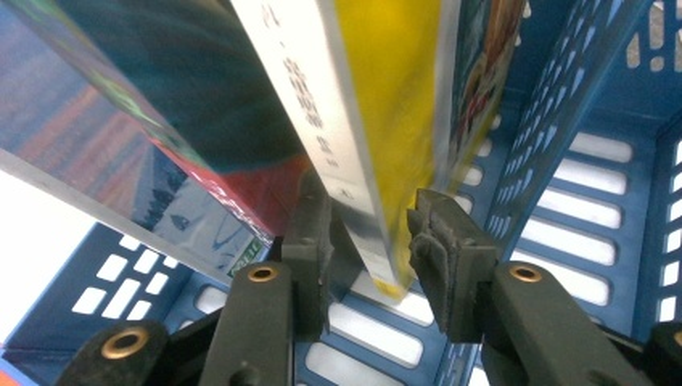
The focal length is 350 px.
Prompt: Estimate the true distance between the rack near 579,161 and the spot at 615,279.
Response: In the real scene, the rack near 579,161 and the spot at 615,279 are separated by 7.7 centimetres, point to point.

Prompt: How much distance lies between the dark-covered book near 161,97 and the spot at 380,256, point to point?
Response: Going straight from the dark-covered book near 161,97 to the spot at 380,256 covers 8.9 centimetres.

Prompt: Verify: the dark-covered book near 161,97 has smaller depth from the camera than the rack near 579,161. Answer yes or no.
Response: yes

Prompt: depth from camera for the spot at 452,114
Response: The camera is separated from the spot at 452,114 by 13.5 centimetres.

